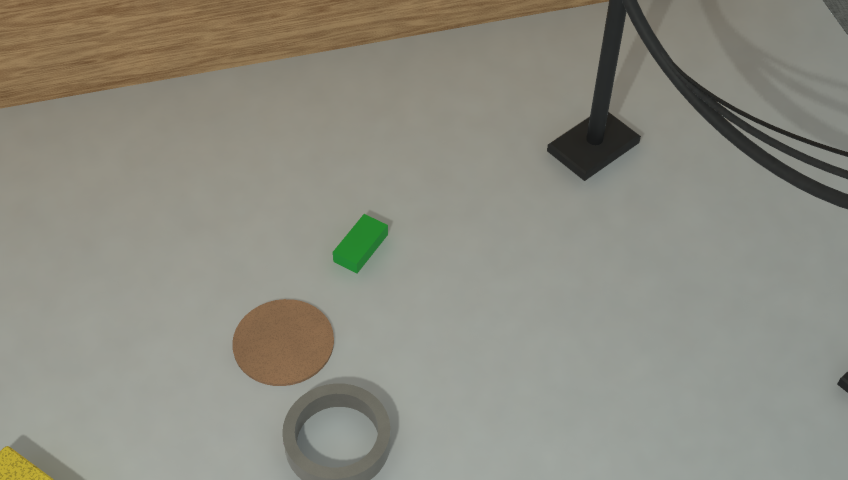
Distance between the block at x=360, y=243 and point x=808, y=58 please 0.61 m
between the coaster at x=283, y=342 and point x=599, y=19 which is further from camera point x=599, y=19
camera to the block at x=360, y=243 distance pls 1.22 m
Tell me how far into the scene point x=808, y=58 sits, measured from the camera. 1.42 m
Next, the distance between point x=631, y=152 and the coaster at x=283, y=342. 0.45 m
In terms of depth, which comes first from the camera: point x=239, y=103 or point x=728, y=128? point x=728, y=128
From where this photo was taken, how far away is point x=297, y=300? 1.19 m
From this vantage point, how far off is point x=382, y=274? 1.21 m
